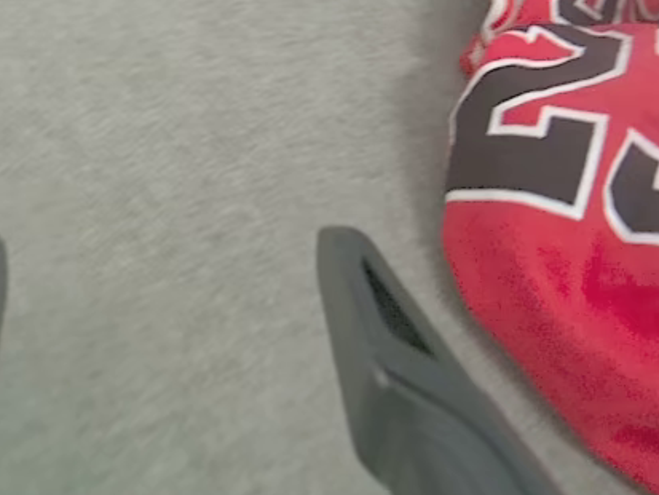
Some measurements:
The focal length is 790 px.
Which sits closer to the camera, pixel x=216, y=109 or pixel x=506, y=8, in this frame?
pixel x=216, y=109
Measured from the camera, is pixel x=414, y=471 farther than pixel x=520, y=230?
nope
How long would a straight line from pixel x=505, y=283 to pixel x=520, y=230 be? A rough figure will do.
13 mm
Compare pixel x=331, y=412 with pixel x=511, y=366: which one is closer to the camera?
pixel x=331, y=412
